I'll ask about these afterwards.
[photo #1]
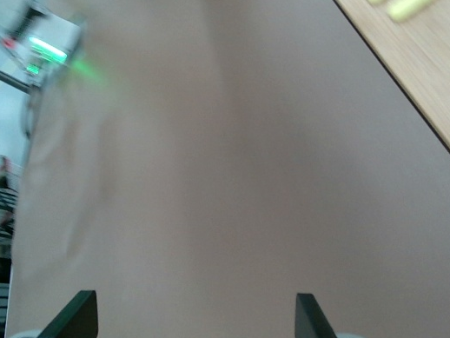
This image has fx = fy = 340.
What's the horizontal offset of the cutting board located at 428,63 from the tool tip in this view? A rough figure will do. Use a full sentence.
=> The lateral move that lines the hand up with the cutting board located at 428,63 is 24cm to the right.
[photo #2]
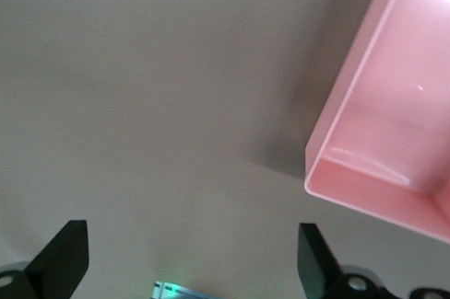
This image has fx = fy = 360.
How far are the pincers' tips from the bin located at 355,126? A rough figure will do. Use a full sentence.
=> From the fingertips, the distance to the bin located at 355,126 comes to 42cm.
